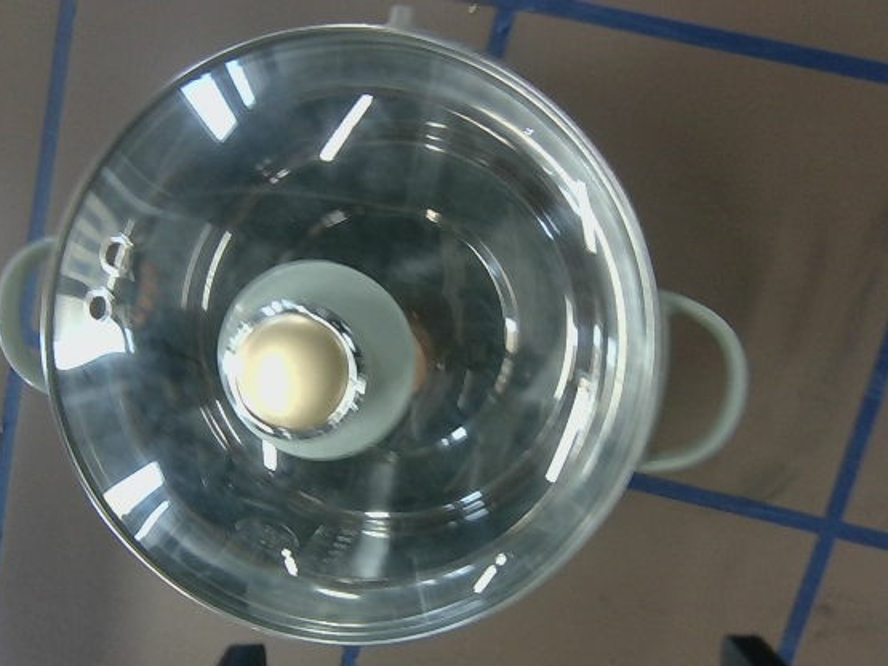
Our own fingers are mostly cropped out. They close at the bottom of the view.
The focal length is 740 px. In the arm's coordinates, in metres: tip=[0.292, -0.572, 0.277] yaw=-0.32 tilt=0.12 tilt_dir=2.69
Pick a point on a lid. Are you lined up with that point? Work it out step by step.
Lid: at (352, 328)
Going straight down, the gripper lands at: (507, 466)
Gap right in the image: about -0.047 m
Gap up in the image: about 0.071 m
Image right, in the arm's axes = (cos(yaw), sin(yaw)) = (cos(-0.32), sin(-0.32)) = (0.949, -0.315)
Image up, in the arm's axes = (-sin(yaw), cos(yaw)) = (0.315, 0.949)
Move = gap right * image right + gap up * image up = -0.047 * (0.949, -0.315) + 0.071 * (0.315, 0.949) = (-0.022, 0.082) m
New position = tip + move = (0.292, -0.572) + (-0.022, 0.082) = (0.270, -0.490) m
Length of the move = sqrt((-0.022)^2 + 0.082^2) = 0.085 m
Lined up (within 0.02 m)? 0.085 >= 0.02, so no
